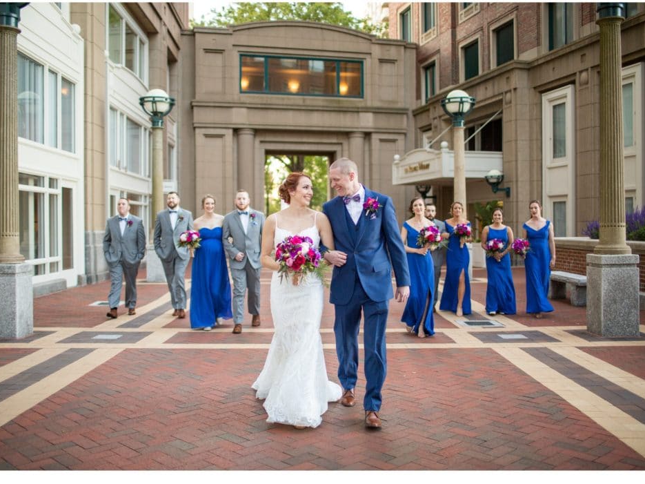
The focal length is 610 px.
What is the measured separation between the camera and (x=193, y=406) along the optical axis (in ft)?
18.4

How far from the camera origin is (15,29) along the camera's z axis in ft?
29.2

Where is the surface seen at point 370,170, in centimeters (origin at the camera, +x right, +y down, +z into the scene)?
(243, -363, 3130)

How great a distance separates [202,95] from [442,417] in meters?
26.8

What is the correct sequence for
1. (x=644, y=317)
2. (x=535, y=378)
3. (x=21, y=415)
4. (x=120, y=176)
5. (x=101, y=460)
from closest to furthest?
(x=101, y=460) < (x=21, y=415) < (x=535, y=378) < (x=644, y=317) < (x=120, y=176)

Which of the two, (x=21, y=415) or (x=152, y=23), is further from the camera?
(x=152, y=23)

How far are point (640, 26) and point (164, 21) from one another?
1839 centimetres

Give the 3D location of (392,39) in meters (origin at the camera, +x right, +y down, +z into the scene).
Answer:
(3.83, -11.03, 33.35)

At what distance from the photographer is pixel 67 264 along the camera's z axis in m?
16.8

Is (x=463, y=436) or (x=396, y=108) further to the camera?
(x=396, y=108)

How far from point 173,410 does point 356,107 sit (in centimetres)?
2710

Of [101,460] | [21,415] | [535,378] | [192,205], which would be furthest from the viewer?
[192,205]

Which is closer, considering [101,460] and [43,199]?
[101,460]

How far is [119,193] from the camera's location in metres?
21.2

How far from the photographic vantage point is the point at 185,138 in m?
29.9

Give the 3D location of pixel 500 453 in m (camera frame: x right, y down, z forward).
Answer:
(1.26, 1.50, 4.34)

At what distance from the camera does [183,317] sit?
11.2m

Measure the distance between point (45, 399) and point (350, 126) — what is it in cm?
2659

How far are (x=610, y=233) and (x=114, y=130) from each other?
1669 cm

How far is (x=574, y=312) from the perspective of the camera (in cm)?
1170

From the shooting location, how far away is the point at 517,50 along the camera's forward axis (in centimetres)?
2417

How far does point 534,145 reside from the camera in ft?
76.6

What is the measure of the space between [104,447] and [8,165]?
585cm
